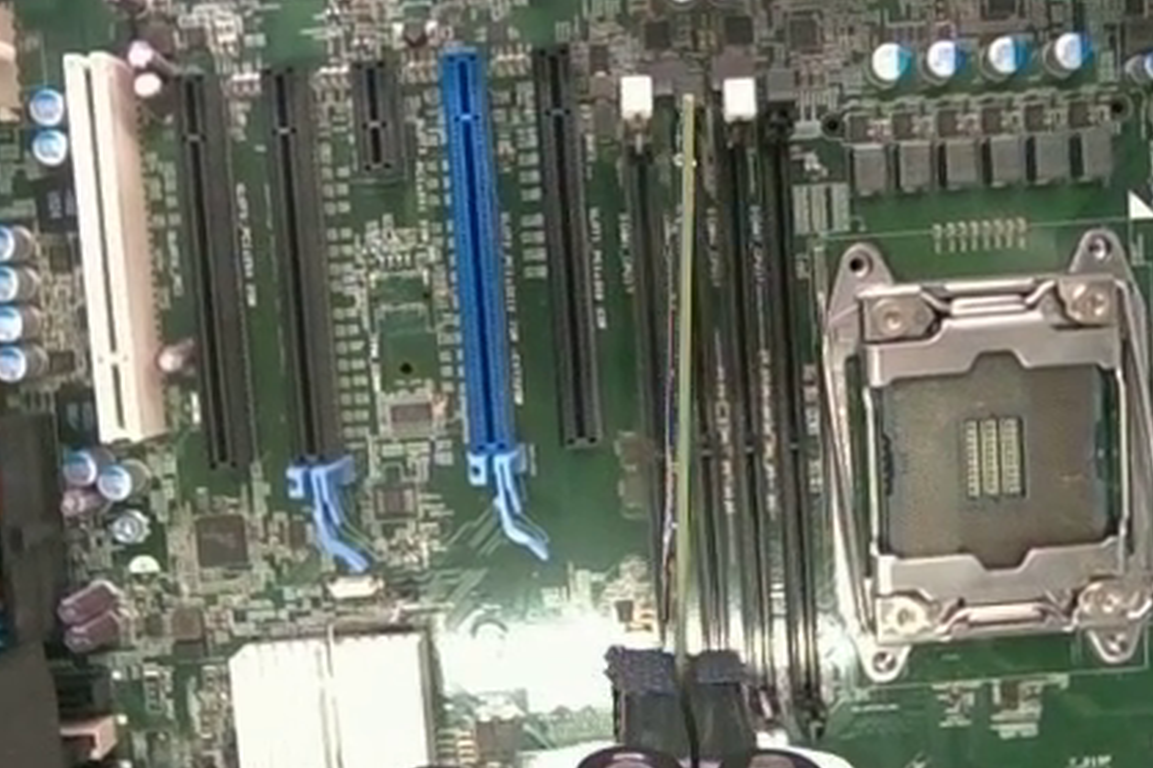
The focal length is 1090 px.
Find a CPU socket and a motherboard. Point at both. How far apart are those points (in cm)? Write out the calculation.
CPU socket: pixel (1000, 483), depth ~ 25.3 cm
Motherboard: pixel (345, 238), depth ~ 25.2 cm
Difference in the image plane ~ 16.3 cm
Depth difference = 25.3 - 25.2 = 0.1 cm
Total distance = sqrt(difference in the image plane**2 + depth difference**2) = sqrt(16.3**2 + 0.1**2) = 16.3 cm
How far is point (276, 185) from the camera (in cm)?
24.7
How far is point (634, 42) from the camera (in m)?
0.250
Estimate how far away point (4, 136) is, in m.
0.250
